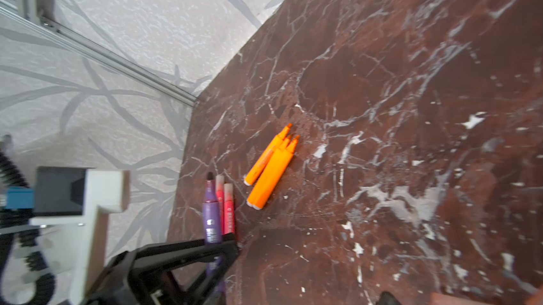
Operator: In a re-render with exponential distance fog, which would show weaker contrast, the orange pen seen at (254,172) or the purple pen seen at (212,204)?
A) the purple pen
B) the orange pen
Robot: B
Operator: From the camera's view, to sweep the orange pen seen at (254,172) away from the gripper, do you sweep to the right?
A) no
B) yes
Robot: A
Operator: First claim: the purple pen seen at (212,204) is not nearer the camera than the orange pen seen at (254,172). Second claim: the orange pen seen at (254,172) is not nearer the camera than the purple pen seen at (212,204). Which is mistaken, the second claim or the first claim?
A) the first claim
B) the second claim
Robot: A
